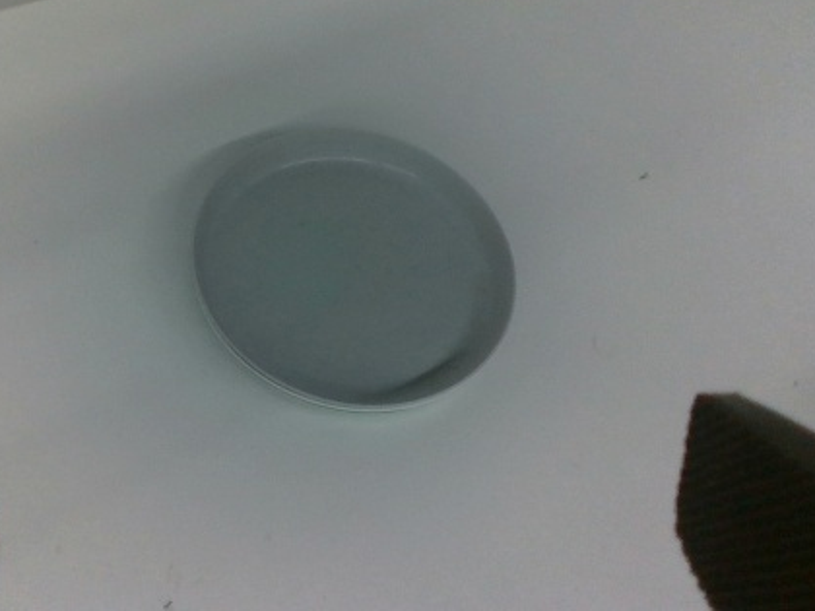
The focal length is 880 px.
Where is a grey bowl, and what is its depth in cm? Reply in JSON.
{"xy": [356, 258], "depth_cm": 52.9}
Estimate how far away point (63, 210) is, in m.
0.518
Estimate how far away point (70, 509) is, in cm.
43.1
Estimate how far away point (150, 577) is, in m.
0.420
